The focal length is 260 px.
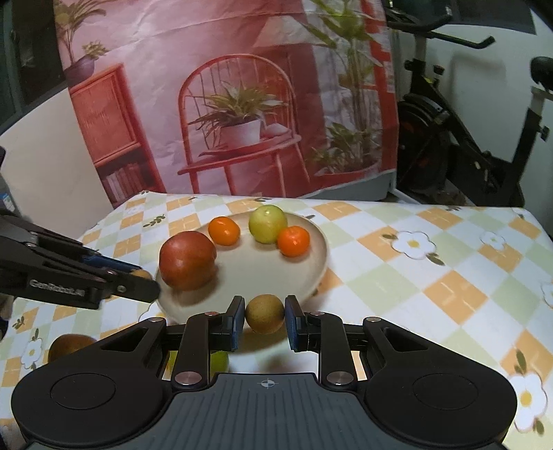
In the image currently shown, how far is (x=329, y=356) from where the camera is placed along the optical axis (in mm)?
69

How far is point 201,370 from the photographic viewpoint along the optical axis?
0.061 m

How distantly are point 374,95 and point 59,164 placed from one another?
1448mm

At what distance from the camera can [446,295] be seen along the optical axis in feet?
0.663

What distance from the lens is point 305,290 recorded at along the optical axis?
0.237 meters

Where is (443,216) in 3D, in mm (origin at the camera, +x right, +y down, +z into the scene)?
(257, -37, 305)

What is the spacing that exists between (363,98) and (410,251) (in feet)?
2.965

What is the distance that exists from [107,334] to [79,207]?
1.086 m

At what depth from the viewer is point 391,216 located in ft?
1.085

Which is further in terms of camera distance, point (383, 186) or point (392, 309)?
point (383, 186)

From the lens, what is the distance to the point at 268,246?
32.0cm

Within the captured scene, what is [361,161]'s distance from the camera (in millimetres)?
1045

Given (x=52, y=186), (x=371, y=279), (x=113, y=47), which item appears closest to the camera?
(x=371, y=279)

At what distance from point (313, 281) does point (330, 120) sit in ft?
2.877

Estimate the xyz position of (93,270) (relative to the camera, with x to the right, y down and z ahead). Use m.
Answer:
(-0.112, 0.019, 0.141)

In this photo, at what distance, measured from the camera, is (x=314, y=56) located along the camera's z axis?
29.77 inches

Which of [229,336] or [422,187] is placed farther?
[422,187]

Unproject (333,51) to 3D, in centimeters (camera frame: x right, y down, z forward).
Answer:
(25.9, -72.6, 75.8)

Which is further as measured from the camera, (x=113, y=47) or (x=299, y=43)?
(x=299, y=43)

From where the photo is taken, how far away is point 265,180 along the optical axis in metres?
0.963

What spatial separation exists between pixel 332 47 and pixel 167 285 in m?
0.986

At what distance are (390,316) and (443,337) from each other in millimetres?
55

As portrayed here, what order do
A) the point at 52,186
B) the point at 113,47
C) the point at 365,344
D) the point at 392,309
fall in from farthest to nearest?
the point at 52,186 → the point at 113,47 → the point at 392,309 → the point at 365,344
